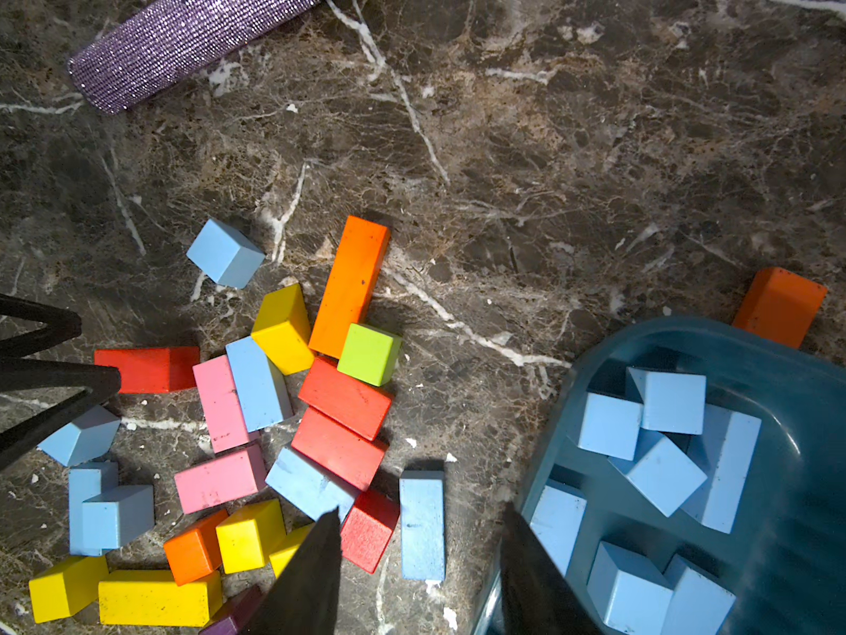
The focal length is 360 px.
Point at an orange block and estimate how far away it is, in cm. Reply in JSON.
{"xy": [366, 238], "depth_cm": 23.9}
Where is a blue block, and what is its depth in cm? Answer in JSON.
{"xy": [423, 512], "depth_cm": 23.0}
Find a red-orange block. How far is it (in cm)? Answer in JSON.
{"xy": [157, 368], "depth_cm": 24.2}
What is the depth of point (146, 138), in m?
0.281
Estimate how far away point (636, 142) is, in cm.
22.9
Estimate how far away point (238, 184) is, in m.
0.269
